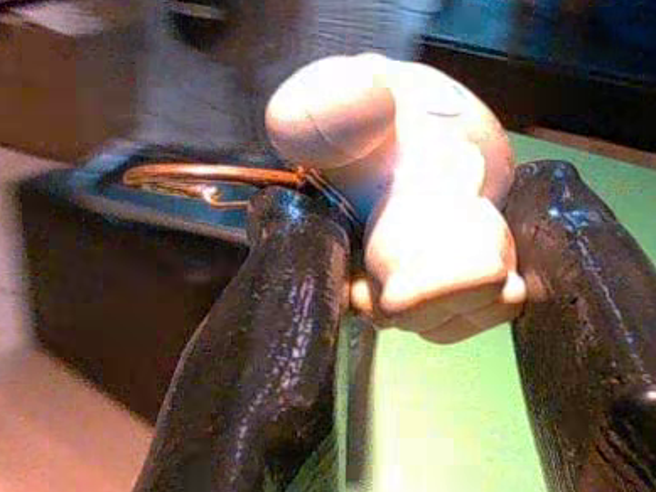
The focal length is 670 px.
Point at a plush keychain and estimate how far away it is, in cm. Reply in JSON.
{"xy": [412, 147], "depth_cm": 9.4}
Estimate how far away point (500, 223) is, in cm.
8.5
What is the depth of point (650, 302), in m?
0.064
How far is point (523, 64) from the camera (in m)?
1.028
